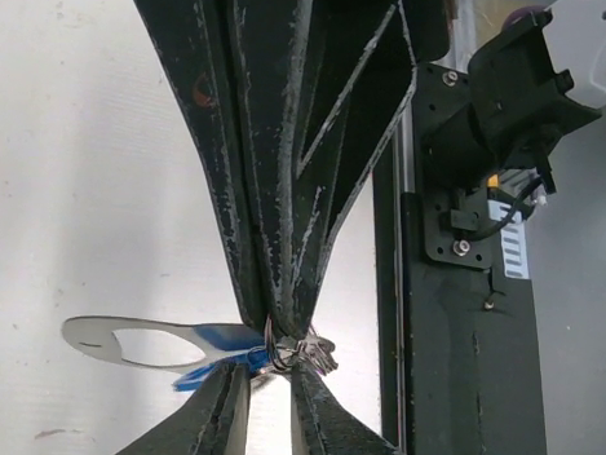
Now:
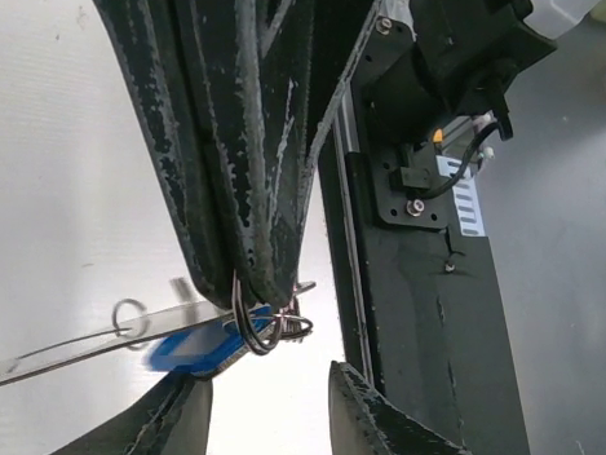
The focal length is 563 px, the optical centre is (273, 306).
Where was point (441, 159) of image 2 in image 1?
[493, 204]
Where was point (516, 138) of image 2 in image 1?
[565, 191]
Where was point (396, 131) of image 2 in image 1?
[449, 177]
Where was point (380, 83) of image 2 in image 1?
[440, 131]
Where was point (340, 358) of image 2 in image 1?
[375, 377]
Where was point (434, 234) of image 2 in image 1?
[478, 273]
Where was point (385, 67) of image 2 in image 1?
[446, 117]
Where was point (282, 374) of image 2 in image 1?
hidden
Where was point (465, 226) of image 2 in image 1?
[509, 268]
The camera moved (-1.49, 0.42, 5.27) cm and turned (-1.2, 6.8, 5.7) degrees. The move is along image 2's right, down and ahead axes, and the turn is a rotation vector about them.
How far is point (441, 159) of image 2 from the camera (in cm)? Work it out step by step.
Match in image 1: (493, 204)
Lens distortion: small
Without the rotation = (493, 204) rotated by (1.2, -6.8, -5.7) degrees = (409, 178)
Shift in x = 409 − 441 = -32 px
Pixels from centre = 409 − 273 = 136 px
Depth = (focal length × move right − pixels from centre × move ahead) ÷ shift = (563 × (-1.49) − 136 × 5.27) ÷ (-32) = (-838.87 − 716.72) ÷ (-32) = -1555.59 ÷ (-32) = 48.6 cm
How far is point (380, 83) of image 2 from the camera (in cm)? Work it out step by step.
Match in image 1: (440, 131)
Lens distortion: small
Without the rotation = (440, 131) rotated by (1.2, -6.8, -5.7) degrees = (352, 110)
Shift in x = 352 − 380 = -28 px
Pixels from centre = 352 − 273 = 79 px
Depth = (focal length × move right − pixels from centre × move ahead) ÷ shift = (563 × (-1.49) − 79 × 5.27) ÷ (-28) = (-838.87 − 416.33) ÷ (-28) = -1255.2 ÷ (-28) = 44.8 cm
